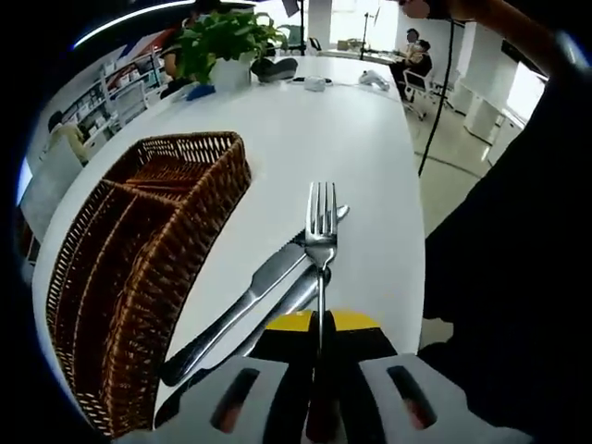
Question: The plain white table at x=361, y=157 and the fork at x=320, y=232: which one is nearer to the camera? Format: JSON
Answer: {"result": "fork"}

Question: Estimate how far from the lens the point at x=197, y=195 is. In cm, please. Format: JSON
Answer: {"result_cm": 12.6}

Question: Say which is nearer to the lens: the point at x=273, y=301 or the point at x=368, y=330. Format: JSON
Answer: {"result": "point at x=368, y=330"}

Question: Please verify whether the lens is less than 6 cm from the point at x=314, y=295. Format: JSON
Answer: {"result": false}

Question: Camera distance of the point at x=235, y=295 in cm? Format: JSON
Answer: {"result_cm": 13.1}

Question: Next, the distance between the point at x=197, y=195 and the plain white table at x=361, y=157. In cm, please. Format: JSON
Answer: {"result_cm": 19.1}

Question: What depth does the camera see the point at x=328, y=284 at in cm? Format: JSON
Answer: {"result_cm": 13.9}

